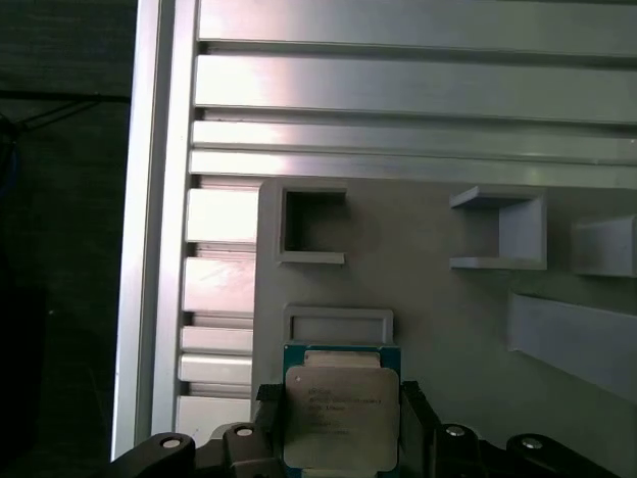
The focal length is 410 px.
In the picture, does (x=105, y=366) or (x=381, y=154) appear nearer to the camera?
(x=381, y=154)

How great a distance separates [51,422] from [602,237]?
51.19 inches

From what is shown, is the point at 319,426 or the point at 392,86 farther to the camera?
the point at 392,86

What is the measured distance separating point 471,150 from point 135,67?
20.4 centimetres

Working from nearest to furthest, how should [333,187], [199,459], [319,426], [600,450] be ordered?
[199,459], [319,426], [333,187], [600,450]

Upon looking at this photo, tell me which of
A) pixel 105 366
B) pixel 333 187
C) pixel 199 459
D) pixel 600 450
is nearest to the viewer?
pixel 199 459

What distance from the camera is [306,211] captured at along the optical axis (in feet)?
0.75

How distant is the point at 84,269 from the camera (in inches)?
42.60

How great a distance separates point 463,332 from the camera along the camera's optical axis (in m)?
0.22

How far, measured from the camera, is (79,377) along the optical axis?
3.486 feet

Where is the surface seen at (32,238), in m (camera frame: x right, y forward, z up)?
(-0.781, 1.090, 0.001)

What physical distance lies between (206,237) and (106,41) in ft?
3.87

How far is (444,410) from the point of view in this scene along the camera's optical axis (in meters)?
0.22

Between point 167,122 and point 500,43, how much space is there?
202 mm

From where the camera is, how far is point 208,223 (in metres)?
0.24

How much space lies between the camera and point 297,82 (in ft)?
0.78

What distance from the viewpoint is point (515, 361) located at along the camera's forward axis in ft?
0.73

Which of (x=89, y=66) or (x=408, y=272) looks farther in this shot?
(x=89, y=66)

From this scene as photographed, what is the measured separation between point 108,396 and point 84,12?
3.503ft

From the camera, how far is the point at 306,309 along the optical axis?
21.5 cm

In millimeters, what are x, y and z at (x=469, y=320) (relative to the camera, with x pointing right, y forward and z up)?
(83, 224, -45)

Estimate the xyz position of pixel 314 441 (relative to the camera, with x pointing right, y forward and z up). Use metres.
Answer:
(-0.001, 0.149, -0.075)

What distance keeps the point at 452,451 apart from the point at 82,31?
4.602 feet
